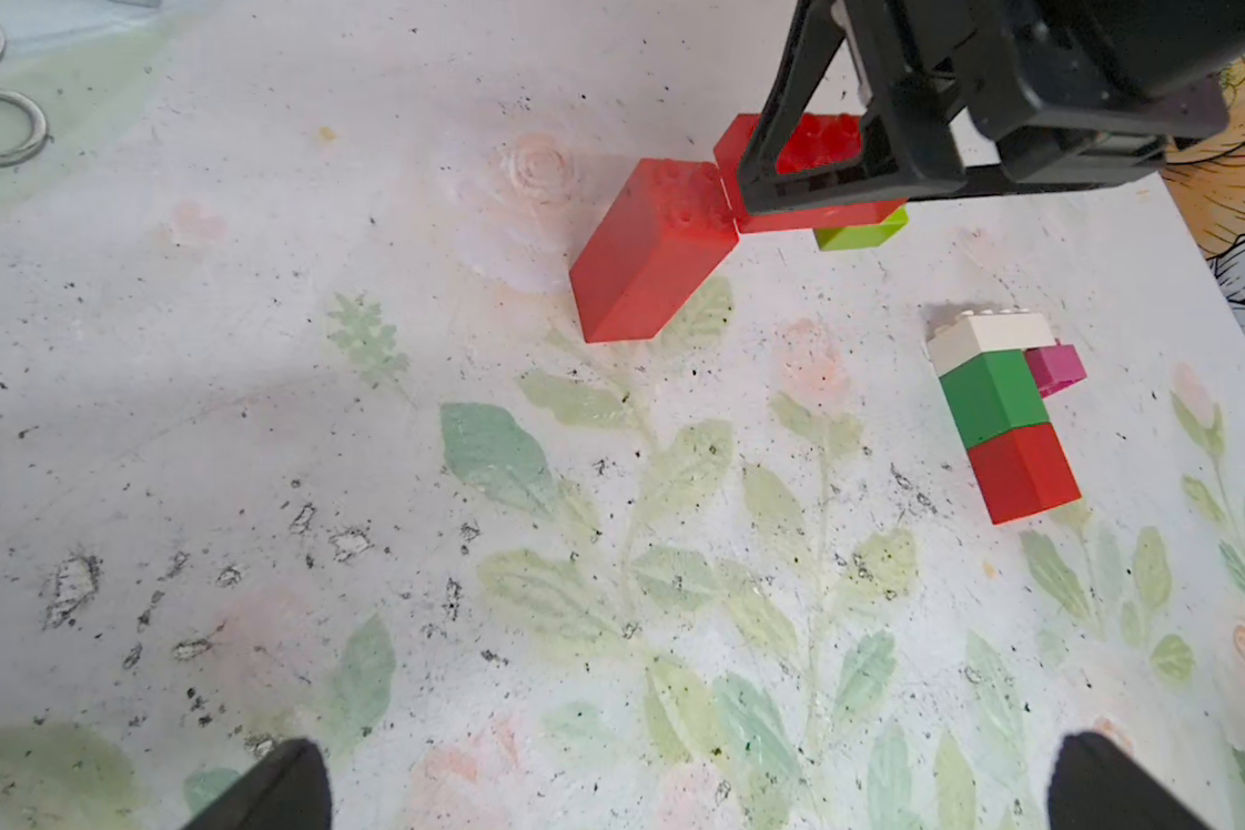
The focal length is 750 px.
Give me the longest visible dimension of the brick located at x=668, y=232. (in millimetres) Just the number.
84
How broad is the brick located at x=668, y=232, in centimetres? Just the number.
4
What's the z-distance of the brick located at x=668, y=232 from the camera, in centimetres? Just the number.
25
